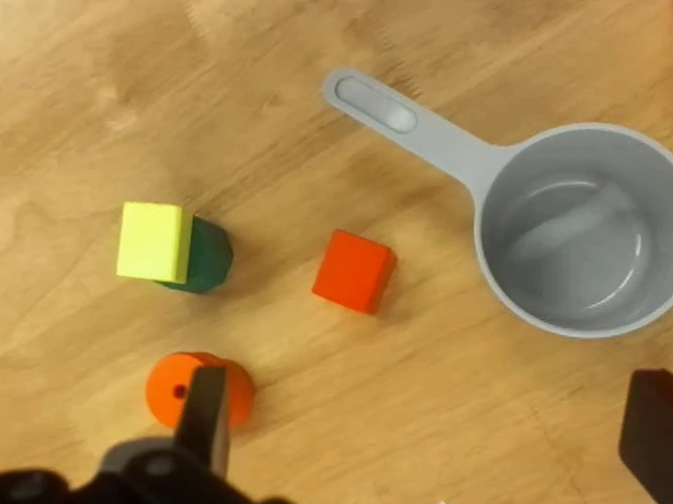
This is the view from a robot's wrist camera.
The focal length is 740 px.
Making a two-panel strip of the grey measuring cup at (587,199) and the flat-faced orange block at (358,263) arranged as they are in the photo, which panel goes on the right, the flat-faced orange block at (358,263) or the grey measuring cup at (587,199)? the grey measuring cup
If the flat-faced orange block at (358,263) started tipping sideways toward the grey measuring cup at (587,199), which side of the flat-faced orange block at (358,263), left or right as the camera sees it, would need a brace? right
